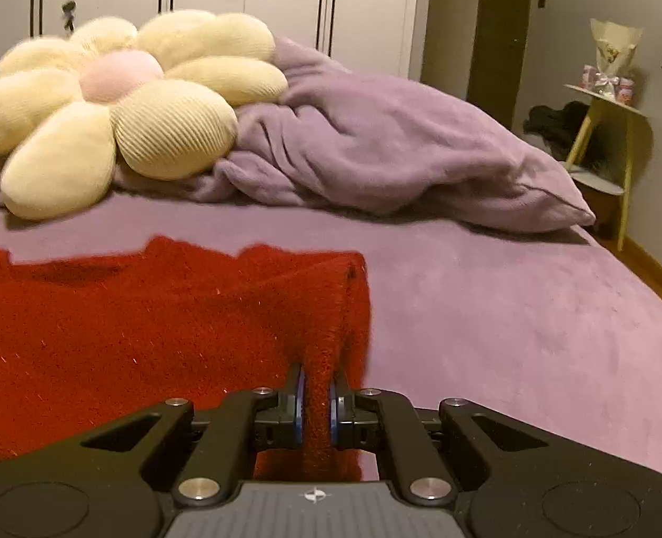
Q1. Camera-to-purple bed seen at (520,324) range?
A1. 26.1 centimeters

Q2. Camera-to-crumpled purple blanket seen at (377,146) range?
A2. 38.7 centimeters

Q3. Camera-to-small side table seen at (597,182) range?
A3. 152.0 centimeters

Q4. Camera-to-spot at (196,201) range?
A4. 42.2 centimeters

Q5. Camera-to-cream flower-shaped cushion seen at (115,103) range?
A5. 45.5 centimeters

